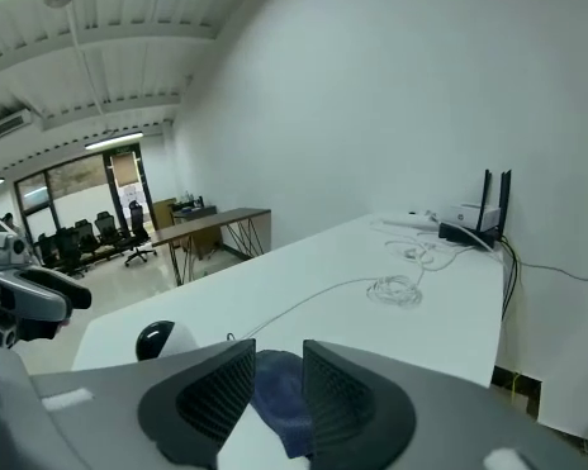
Estimate depth: the point at (309, 85).
A. 135 cm B. 96 cm
B
I want to know how far the cloth at (283, 403) is from the point at (357, 300).
A. 48 cm B. 23 cm C. 11 cm D. 100 cm
B
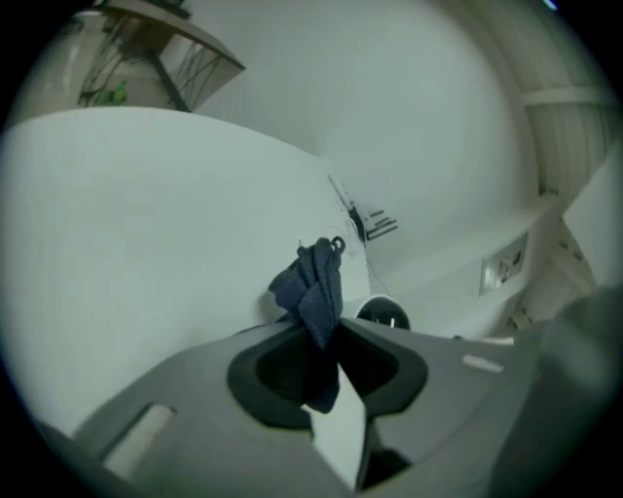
Estimate depth: the dark blue cloth at (313, 288).
A. 4 cm B. 7 cm C. 10 cm D. 15 cm
C
I want to know how far the point at (363, 243) is from the dark blue cloth at (313, 288).
A. 78 cm B. 40 cm C. 21 cm D. 11 cm
A
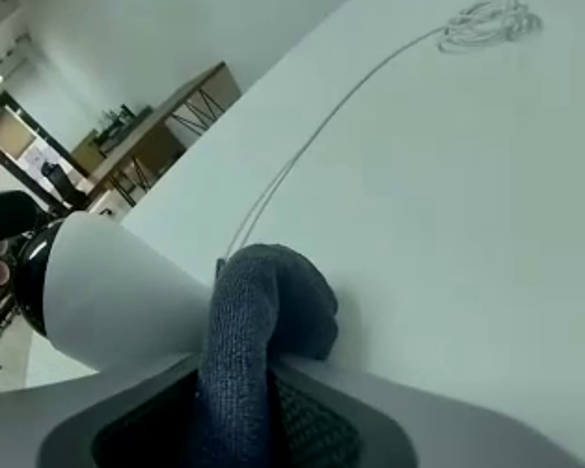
Estimate depth: the point at (302, 75).
A. 135 cm B. 88 cm C. 37 cm D. 57 cm
C
I want to know how far the point at (356, 344) is from the cloth at (239, 401).
A. 12 cm B. 23 cm C. 46 cm D. 6 cm
D
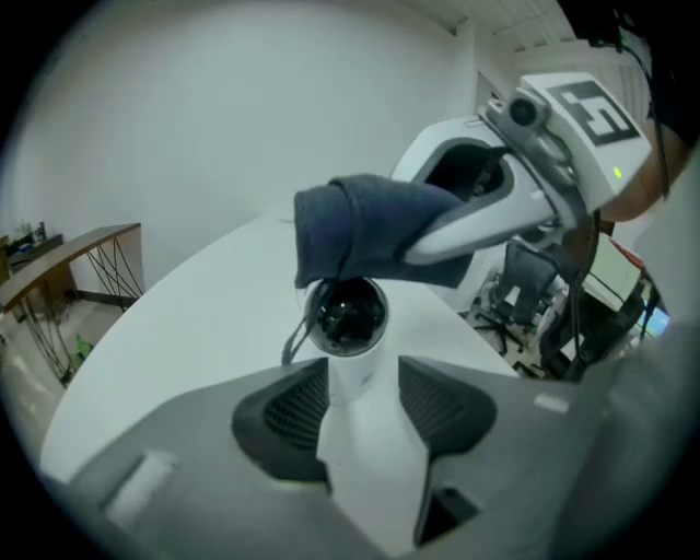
Estimate depth: the point at (319, 173).
A. 17 cm B. 83 cm C. 8 cm D. 38 cm
B
I want to know how far the point at (385, 222) is from the point at (363, 329).
A. 27 cm B. 13 cm C. 7 cm D. 55 cm
C
